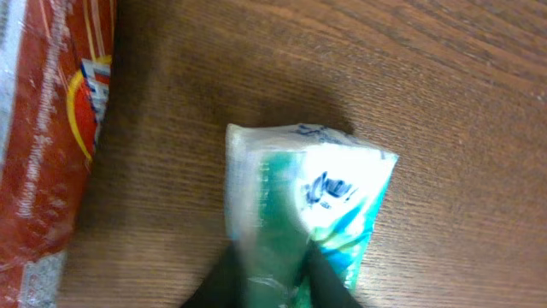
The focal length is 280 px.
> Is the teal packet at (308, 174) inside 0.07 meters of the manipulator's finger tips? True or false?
true
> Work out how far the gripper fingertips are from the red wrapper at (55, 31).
9 centimeters
